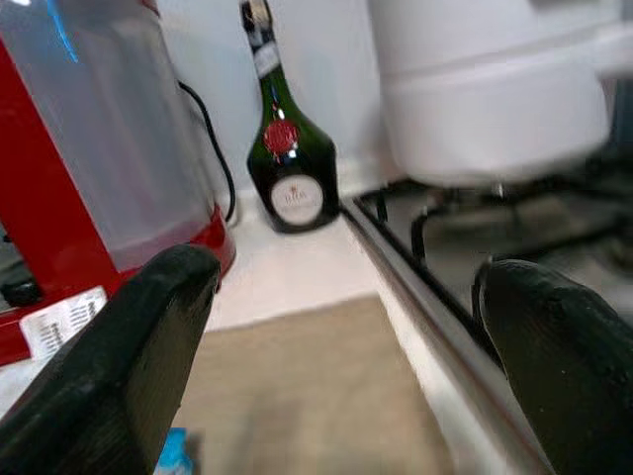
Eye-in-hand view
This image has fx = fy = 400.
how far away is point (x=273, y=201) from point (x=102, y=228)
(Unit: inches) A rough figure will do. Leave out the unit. 7
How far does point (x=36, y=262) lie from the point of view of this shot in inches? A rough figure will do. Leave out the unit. 13
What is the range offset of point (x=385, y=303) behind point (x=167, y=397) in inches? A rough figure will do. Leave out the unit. 9
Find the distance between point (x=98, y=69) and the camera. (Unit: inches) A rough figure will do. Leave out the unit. 12
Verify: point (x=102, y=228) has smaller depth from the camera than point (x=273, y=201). yes
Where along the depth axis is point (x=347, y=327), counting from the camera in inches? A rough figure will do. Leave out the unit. 11
